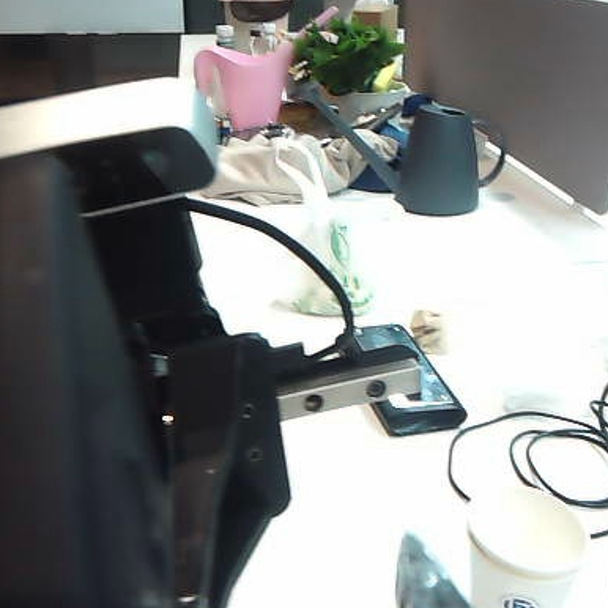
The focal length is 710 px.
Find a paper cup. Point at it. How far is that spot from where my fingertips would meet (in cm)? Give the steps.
Where the fingertips would meet: at (205, 536), depth ≈ 9.6 cm
Paper cup: at (522, 559), depth ≈ 43.8 cm
Forward = object depth - fingertip depth = 43.8 - 9.6 = 34.2 cm
Right of the fingertips ≈ 16.1 cm
Down from the fingertips ≈ 14.7 cm
Total distance = sqrt(forward^2 + right^2 + down^2) = sqrt(34.2^2 + 16.1^2 + 14.7^2) = 40.6 cm
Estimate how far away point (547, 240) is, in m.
1.132
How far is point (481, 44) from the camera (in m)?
1.573
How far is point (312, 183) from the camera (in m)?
0.918
